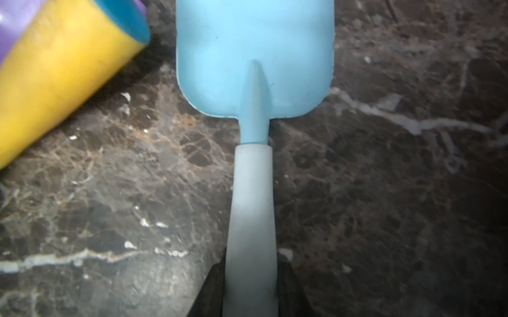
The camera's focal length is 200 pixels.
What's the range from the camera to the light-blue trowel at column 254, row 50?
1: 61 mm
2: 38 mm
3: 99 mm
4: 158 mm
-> 3
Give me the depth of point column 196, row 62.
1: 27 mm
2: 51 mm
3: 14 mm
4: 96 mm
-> 4
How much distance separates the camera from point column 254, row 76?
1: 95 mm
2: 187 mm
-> 1
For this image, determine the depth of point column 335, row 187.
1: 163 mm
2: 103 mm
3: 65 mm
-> 2
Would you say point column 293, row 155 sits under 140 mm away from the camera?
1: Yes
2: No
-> 1
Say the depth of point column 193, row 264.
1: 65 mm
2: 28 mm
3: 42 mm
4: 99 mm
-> 4
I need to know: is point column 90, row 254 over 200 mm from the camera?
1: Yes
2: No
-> 2
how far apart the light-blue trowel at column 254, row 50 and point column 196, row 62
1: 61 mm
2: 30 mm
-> 2
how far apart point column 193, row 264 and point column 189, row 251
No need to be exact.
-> 6 mm
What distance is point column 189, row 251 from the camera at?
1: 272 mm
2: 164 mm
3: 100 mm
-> 3
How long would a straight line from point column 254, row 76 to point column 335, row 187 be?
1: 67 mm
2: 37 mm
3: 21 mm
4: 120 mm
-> 1
